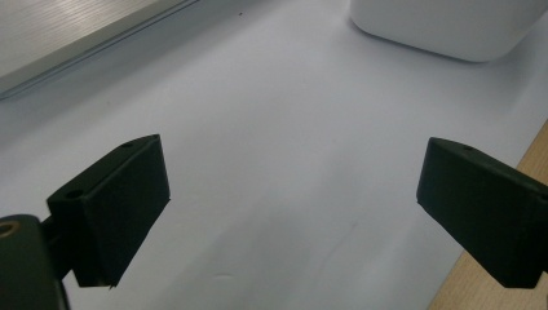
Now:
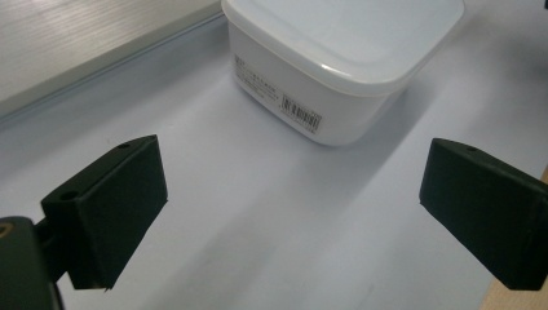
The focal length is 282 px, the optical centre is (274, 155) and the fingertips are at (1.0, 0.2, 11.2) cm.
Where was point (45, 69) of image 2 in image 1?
[53, 42]
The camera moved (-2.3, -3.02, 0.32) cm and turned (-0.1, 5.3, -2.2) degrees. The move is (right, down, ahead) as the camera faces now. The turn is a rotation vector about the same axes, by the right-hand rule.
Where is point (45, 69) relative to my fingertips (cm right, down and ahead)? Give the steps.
In image 1: (53, 42)
Lens distortion: small
With the camera's turn undone = (53, 42) rotated by (0.1, -5.3, 2.2) degrees = (12, 22)
Parallax in y = 22 − 69 = -47 px
Pixels from centre = 22 − 155 = -133 px
Depth = (focal length × move down − pixels from centre × move ahead) / parallax = (282 × (-3.02) − (-133) × 0.32) / (-47) = (-851.64 − (-42.56)) / (-47) = -809.08 / (-47) = 17.2 cm
Right of the camera = (x − centre x) × depth / focal length = (45 − 274) × 17.2 / 282 = -14.0 cm
Down from the camera = (y − centre y) × depth / focal length = (69 − 155) × 17.2 / 282 = -5.2 cm
Offset = (right, down, depth) − fingertips = (-14.0, -5.2, 17.2) − (1.0, 0.2, 11.2) = (-15.0, -5.4, 6.0) cm
Would closing now pinch that exact spot? no
